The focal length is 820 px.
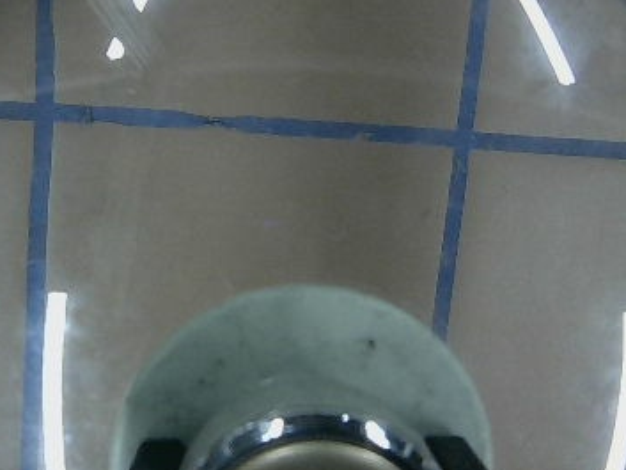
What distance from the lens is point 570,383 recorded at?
53.0 centimetres

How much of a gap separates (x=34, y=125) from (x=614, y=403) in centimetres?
39.0

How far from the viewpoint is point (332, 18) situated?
448mm

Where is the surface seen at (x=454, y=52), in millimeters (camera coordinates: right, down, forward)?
(80, -103, 463)

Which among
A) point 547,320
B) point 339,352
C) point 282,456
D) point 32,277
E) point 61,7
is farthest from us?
point 547,320

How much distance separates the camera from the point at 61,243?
451mm

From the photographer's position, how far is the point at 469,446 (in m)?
0.156

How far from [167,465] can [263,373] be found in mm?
23

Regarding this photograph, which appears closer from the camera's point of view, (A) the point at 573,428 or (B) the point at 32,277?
(B) the point at 32,277

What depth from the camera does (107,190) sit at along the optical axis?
448 millimetres

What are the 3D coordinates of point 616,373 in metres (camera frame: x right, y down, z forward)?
(0.187, 0.085, 0.532)

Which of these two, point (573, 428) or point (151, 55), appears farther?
point (573, 428)

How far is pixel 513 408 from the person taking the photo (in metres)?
0.528

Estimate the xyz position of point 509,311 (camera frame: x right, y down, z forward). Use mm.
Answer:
(118, 45, 510)

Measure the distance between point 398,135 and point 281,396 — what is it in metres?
0.344

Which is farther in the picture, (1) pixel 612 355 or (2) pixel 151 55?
(1) pixel 612 355

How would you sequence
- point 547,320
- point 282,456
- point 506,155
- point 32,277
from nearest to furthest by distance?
point 282,456, point 32,277, point 506,155, point 547,320

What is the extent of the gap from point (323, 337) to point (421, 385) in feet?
0.065

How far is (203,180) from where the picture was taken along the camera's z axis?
456mm

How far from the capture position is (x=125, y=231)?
0.455 metres

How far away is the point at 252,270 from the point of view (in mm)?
474

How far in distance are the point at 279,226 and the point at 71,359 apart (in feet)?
0.462
